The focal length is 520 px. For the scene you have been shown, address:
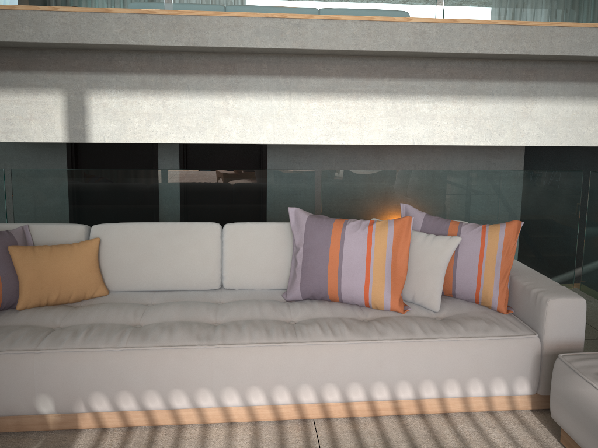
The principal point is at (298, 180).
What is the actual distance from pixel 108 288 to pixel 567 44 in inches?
121

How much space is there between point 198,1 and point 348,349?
217 cm

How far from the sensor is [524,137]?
138 inches

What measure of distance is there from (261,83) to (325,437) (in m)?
2.06

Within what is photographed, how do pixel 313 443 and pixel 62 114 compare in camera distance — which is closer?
pixel 313 443

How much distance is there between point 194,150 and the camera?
509 cm

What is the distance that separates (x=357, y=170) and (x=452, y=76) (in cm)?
100

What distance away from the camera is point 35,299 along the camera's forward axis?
2.58 meters

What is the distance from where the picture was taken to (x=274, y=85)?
130 inches

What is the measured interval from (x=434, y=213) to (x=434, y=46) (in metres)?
1.46

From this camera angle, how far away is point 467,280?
2.71 meters

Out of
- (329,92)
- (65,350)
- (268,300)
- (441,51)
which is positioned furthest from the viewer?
(329,92)

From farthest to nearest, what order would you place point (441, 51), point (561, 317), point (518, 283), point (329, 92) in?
point (329, 92)
point (441, 51)
point (518, 283)
point (561, 317)

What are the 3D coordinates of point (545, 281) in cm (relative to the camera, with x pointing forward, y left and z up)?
(259, -123, -51)

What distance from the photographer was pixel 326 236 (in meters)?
2.75

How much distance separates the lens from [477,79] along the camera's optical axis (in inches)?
135

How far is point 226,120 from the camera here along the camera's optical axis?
3304 millimetres

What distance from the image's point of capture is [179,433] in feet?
7.43

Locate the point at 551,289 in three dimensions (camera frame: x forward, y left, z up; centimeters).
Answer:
(248, -121, -52)

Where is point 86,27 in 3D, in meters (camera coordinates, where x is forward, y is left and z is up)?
(2.88, 1.18, 0.86)

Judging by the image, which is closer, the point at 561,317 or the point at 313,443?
the point at 313,443

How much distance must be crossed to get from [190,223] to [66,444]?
124cm
